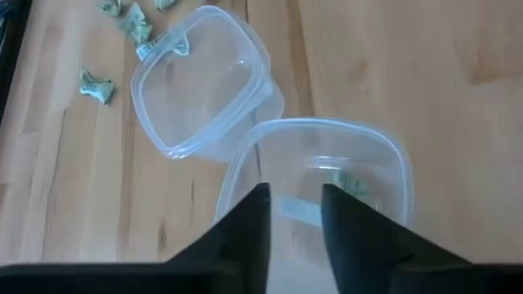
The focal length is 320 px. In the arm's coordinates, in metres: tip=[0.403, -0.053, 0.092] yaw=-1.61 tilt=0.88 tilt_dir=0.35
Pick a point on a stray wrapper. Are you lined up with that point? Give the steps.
Stray wrapper: pixel (95, 86)
Spot straight below the gripper: (347, 233)
Gap right in the picture ≈ -0.224 m
Gap up in the picture ≈ 0.152 m
Picture right, in the arm's axes = (cos(yaw), sin(yaw)) = (cos(-1.61), sin(-1.61)) = (-0.039, -0.999)
Picture up, in the arm's axes = (-sin(yaw), cos(yaw)) = (0.999, -0.039)
Move = gap right × picture right + gap up × picture up = -0.224 × (-0.039, -0.999) + 0.152 × (0.999, -0.039) = (0.161, 0.218) m
New position = tip + move = (0.403, -0.053) + (0.161, 0.218) = (0.564, 0.165) m
Distance to move = √(0.161² + 0.218²) = 0.271 m
Lined up (within 0.02 m)? 0.271 ≥ 0.02, so no
